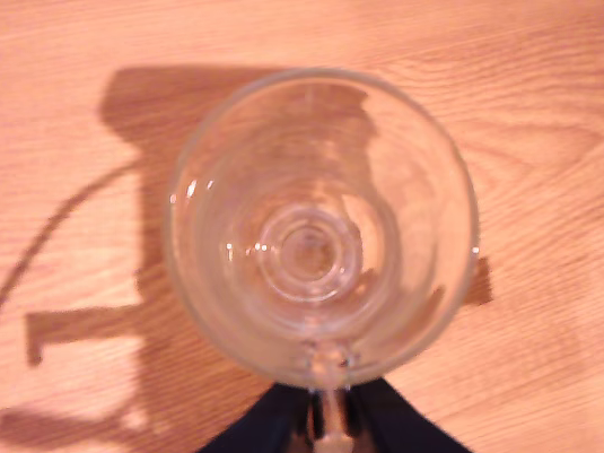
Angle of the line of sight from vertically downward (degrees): 11
